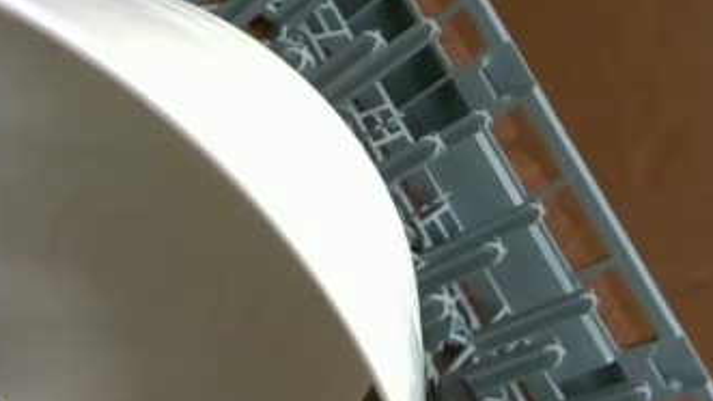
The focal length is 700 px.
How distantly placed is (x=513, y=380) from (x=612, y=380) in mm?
77

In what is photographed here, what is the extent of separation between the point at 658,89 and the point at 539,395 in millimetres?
242

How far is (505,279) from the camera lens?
396 millimetres

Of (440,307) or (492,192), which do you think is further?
(492,192)

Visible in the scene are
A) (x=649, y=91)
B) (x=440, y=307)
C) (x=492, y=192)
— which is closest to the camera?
(x=440, y=307)

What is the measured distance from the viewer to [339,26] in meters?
0.40

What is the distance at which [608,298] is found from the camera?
0.40 m

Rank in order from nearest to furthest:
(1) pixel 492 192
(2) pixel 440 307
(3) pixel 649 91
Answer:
(2) pixel 440 307
(1) pixel 492 192
(3) pixel 649 91

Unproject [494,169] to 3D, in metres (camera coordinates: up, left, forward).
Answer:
(0.018, -0.079, 0.391)

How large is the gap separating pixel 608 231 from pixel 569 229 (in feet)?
0.10

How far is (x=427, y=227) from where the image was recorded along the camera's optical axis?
1.287 ft

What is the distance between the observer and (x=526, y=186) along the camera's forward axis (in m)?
0.40

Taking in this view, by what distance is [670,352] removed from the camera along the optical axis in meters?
0.38

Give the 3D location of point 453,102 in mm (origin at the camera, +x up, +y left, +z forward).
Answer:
(56, -56, 396)

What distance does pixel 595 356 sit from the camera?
0.39m

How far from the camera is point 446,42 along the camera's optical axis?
1.269ft

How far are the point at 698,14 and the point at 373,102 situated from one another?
0.24 meters

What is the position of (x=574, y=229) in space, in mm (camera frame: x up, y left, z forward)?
(-17, -126, 398)

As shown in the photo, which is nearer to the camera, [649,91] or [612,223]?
[612,223]

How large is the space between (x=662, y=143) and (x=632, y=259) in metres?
0.16

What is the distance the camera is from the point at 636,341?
39.3cm

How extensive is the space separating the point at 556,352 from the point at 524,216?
0.07m

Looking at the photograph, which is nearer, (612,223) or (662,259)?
(612,223)
